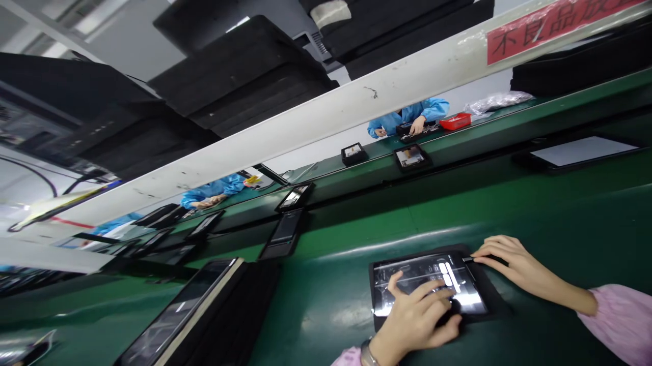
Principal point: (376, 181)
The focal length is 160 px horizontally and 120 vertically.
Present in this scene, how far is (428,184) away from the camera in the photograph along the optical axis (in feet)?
1.871

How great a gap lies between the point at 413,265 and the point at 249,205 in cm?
134.3

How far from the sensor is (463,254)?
33.4 cm

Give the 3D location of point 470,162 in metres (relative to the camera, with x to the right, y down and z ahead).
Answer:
(0.349, -0.095, 0.594)

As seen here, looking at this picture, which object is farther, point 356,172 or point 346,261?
point 356,172

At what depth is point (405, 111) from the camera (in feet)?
3.558

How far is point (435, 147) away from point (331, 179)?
2.000 ft

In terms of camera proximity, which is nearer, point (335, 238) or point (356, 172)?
point (335, 238)

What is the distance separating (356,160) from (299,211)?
0.499 meters

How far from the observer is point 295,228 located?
66.7 centimetres

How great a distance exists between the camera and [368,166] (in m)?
0.898

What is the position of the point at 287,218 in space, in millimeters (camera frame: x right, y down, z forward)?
(-413, 226, 735)

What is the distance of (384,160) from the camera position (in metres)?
0.872

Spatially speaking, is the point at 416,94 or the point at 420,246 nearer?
the point at 416,94

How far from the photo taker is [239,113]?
0.186m

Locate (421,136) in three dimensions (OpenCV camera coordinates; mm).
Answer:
(262, -353, 926)

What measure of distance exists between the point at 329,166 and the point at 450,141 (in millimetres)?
767

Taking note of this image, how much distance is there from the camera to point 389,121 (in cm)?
112.3

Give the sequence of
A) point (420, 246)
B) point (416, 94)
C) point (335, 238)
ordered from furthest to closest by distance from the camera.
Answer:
point (335, 238), point (420, 246), point (416, 94)

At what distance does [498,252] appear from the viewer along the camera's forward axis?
0.937 ft

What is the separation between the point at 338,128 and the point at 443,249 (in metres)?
0.404

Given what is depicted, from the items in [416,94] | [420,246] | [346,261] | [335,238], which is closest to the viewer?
[416,94]

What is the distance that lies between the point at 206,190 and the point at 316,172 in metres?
1.288
